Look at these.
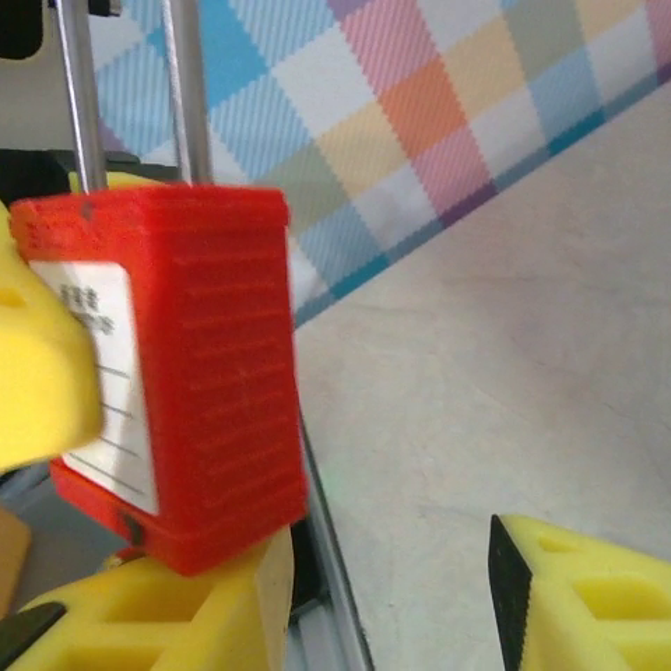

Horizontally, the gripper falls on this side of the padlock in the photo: right
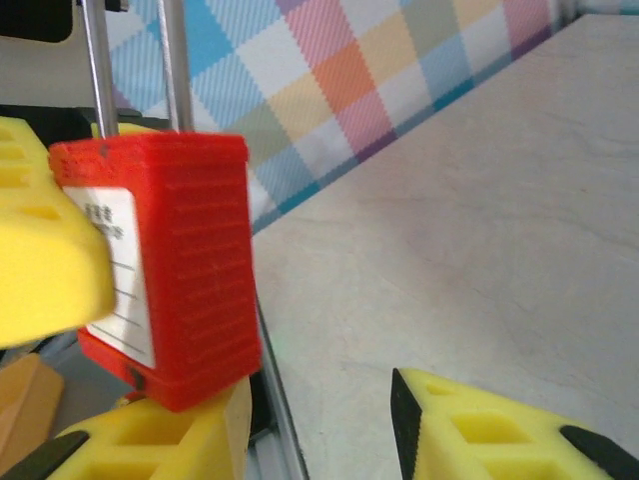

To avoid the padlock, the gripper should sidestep right.
